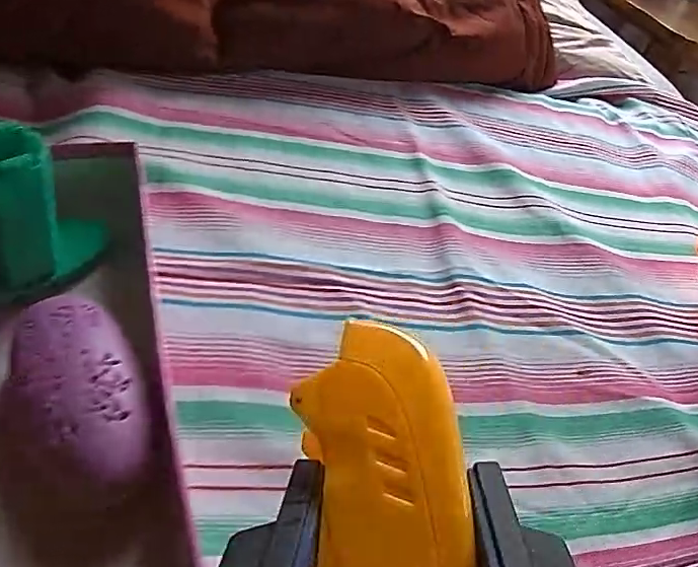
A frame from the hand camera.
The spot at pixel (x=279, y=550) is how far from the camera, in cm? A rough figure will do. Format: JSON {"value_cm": 9}
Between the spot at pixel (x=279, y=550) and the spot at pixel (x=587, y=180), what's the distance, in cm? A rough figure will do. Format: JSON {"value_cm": 40}
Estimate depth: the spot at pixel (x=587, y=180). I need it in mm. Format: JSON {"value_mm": 419}
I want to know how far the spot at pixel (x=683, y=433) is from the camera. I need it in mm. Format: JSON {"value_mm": 259}
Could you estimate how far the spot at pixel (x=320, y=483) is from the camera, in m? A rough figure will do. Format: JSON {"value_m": 0.11}
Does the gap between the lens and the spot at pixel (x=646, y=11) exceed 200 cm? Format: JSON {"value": false}
